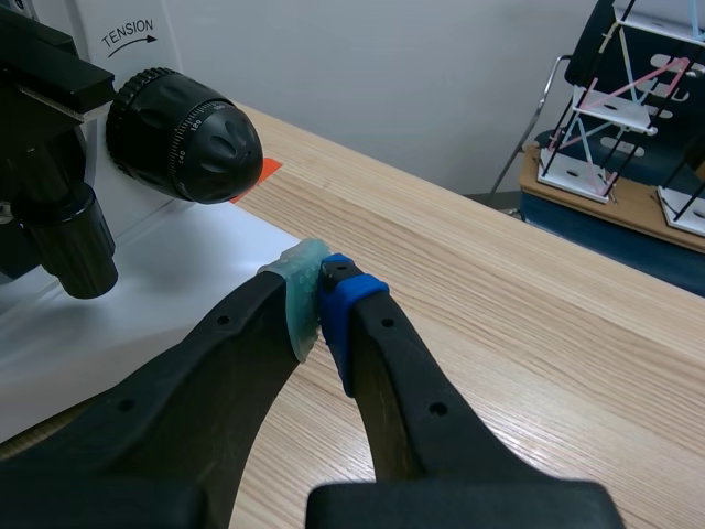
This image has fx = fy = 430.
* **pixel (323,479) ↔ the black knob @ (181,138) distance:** 18.3 centimeters
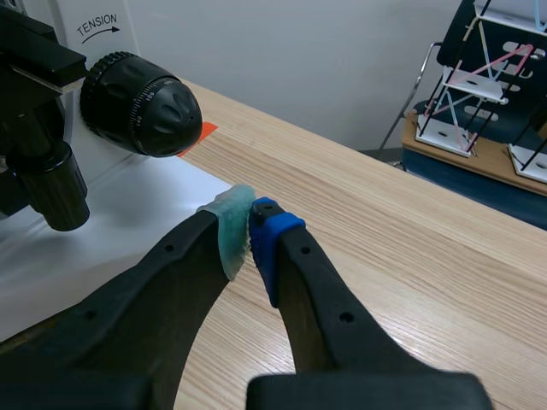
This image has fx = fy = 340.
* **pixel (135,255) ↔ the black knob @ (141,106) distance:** 10.3 centimeters
